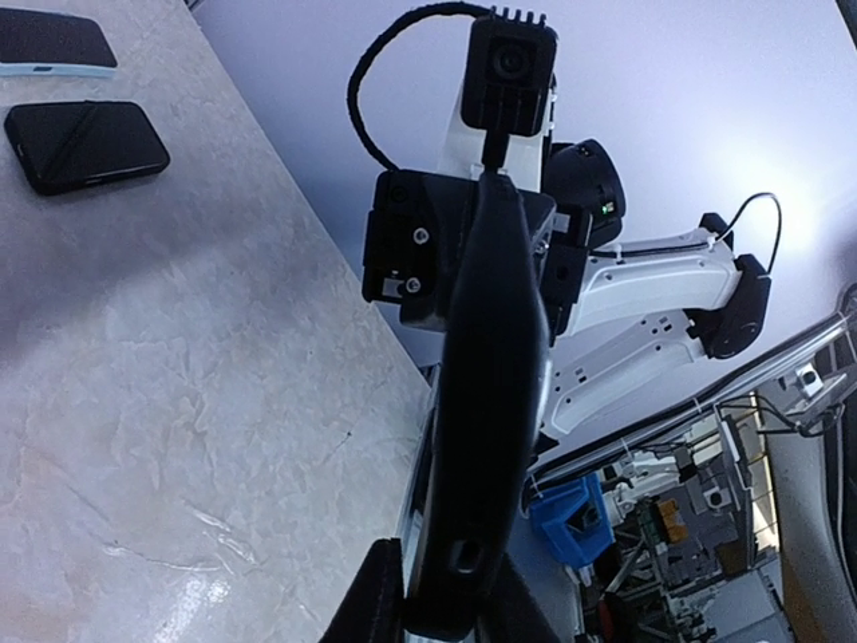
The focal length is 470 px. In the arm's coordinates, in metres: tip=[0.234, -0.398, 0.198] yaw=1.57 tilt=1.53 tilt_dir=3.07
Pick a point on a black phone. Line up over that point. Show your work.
Black phone: pixel (72, 146)
Where the gripper would land: (87, 625)
Error right in the picture ≈ -0.195 m
Error up in the picture ≈ 0.225 m
Picture right, in the arm's axes = (cos(yaw), sin(yaw)) = (cos(1.57), sin(1.57)) = (0.001, 1.000)
Picture up, in the arm's axes = (-sin(yaw), cos(yaw)) = (-1.000, 0.001)
Move = error right × picture right + error up × picture up = -0.195 × (0.001, 1.000) + 0.225 × (-1.000, 0.001) = (-0.225, -0.195) m
Target = tip + move = (0.234, -0.398) + (-0.225, -0.195) = (0.009, -0.593) m
Length of the move = √((-0.225)² + (-0.195)²) = 0.298 m
Lined up before moving (within 0.02 m)? 0.298 ≥ 0.02, so no
